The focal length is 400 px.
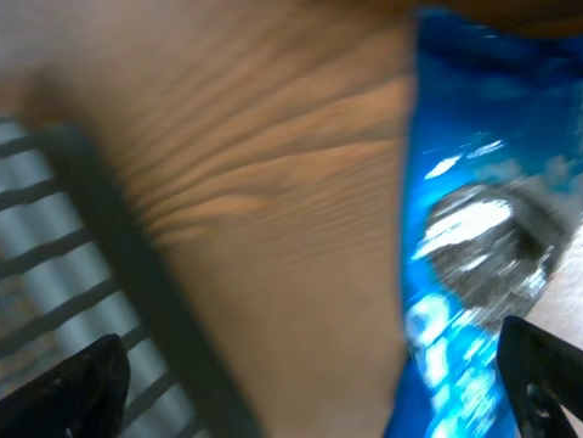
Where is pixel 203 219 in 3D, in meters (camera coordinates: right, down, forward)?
(-0.059, 0.000, 0.268)

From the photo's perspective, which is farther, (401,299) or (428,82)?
(401,299)

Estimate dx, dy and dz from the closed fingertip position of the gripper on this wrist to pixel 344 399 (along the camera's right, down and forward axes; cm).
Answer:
(3.0, 7.6, 14.5)

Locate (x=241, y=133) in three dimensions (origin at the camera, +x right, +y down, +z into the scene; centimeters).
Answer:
(-2.7, -4.7, 21.5)

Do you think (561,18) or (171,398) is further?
(171,398)

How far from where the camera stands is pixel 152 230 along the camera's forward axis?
289 mm

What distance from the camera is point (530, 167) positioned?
0.411ft

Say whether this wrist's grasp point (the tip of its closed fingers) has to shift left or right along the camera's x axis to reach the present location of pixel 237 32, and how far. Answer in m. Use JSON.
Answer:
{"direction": "left", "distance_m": 0.029}

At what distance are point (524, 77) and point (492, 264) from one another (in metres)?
0.066

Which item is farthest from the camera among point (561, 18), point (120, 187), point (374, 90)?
point (120, 187)

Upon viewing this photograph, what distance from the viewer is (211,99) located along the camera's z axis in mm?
221

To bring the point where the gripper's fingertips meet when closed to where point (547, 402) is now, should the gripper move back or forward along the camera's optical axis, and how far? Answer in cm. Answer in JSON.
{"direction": "back", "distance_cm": 2.2}

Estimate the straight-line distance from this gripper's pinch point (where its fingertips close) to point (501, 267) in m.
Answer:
0.091

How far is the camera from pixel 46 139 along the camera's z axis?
249 millimetres

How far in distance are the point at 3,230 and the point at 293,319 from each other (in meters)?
0.165

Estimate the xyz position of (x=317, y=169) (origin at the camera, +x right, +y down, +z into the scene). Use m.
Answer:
(0.013, -0.024, 0.190)

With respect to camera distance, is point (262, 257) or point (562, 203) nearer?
point (562, 203)

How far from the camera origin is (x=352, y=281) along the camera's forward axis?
20.1 centimetres

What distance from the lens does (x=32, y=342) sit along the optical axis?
0.202 metres

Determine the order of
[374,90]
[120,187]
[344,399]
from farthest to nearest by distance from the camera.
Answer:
[120,187]
[344,399]
[374,90]

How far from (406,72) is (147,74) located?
17.4cm

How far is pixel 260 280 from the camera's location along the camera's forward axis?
25.1 centimetres

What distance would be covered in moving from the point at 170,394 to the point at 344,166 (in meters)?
0.180

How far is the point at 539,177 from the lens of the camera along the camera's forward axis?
0.125 meters

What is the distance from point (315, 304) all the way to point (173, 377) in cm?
10.7

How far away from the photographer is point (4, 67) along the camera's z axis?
0.377m

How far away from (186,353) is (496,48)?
0.247 m
